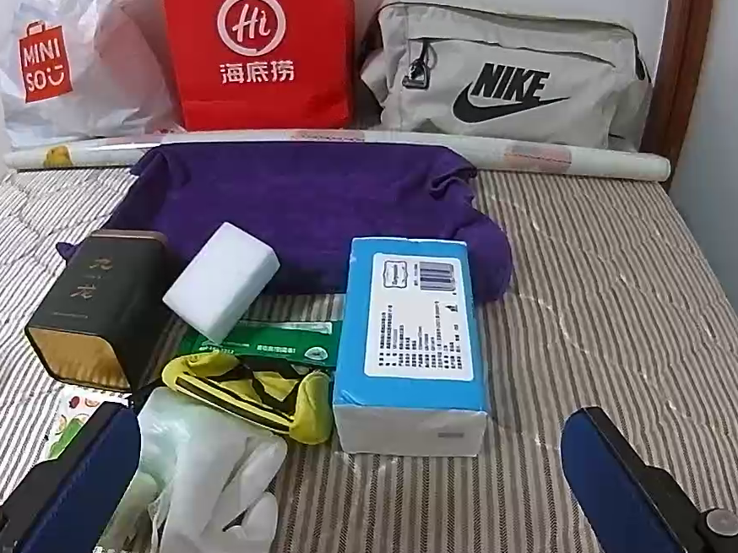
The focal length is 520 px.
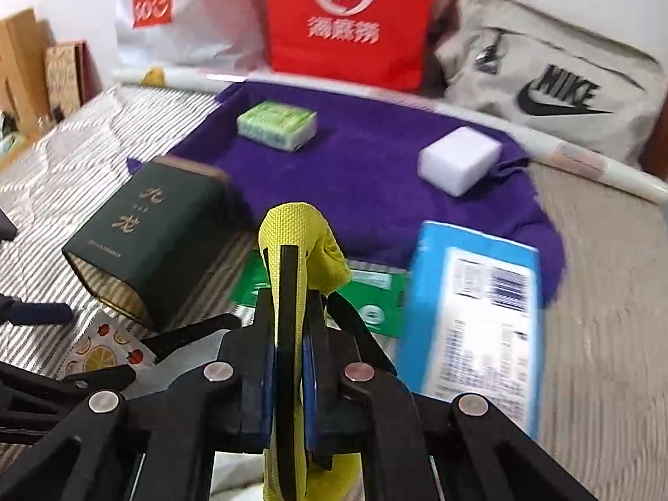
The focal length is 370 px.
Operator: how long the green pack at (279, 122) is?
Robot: close to 3.4 in
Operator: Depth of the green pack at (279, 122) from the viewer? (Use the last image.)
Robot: About 15.2 in from the camera.
